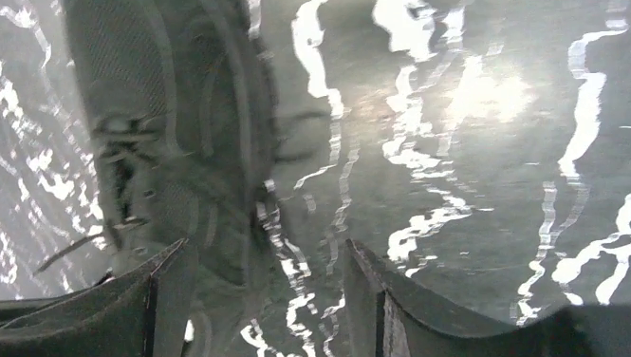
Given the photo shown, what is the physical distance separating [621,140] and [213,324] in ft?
0.84

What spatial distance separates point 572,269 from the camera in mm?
276

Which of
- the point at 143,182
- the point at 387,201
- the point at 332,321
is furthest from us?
the point at 332,321

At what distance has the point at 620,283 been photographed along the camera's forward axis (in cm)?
27.4

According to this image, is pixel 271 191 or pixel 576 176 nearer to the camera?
pixel 576 176

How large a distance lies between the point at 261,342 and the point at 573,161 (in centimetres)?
29.5

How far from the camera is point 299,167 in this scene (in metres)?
0.28

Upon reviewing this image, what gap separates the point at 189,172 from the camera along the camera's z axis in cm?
21.6

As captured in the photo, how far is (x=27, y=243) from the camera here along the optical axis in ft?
1.26

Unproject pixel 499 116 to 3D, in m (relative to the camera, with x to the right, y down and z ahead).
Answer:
(0.102, -0.034, 0.237)

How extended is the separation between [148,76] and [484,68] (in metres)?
0.17

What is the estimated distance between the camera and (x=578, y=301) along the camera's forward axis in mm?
288

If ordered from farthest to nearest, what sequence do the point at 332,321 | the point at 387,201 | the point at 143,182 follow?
the point at 332,321 > the point at 387,201 > the point at 143,182

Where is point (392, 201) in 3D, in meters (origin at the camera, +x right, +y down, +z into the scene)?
(0.051, 0.016, 0.278)

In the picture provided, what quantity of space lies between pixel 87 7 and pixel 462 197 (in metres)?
0.23

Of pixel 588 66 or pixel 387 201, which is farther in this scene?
pixel 387 201

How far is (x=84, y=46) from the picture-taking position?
0.20 meters

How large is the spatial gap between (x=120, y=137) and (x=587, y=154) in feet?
0.83

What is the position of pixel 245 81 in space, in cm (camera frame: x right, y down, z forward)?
(-3.9, -5.4, 22.9)

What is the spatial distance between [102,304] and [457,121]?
0.21 m

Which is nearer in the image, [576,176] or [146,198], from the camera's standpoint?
[146,198]

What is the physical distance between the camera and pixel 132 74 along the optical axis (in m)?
0.19

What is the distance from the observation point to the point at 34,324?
0.237ft
